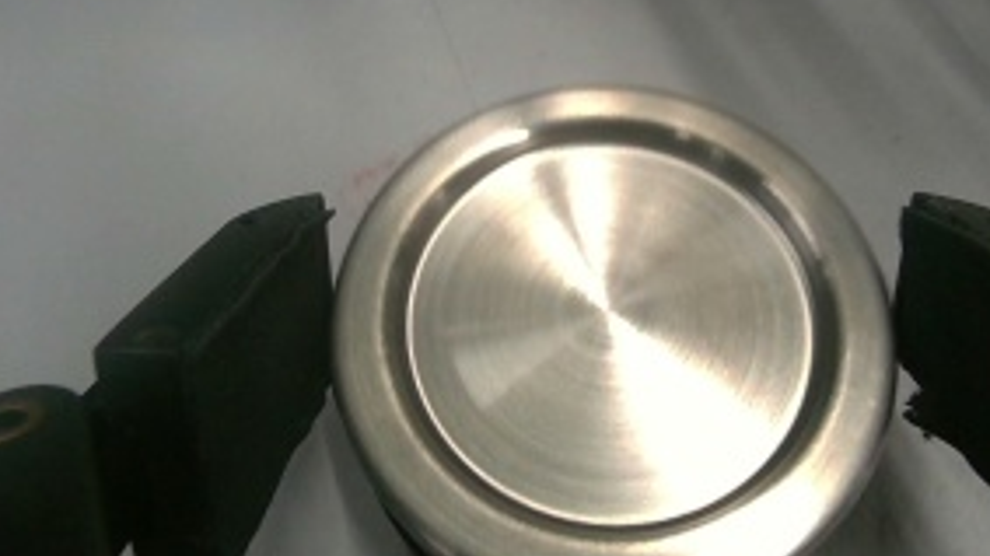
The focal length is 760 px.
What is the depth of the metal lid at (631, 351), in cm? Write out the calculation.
Actual size ≈ 5.9 cm
Edges: (337, 351), (890, 351)
Size in the image = 890 - 337 = 553 px
Distance = focal length × actual size / size in the image = 760 × 5.9 / 553 = 8.1 cm
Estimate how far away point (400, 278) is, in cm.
8.7
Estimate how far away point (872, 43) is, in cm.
14.6
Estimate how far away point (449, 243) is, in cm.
9.0
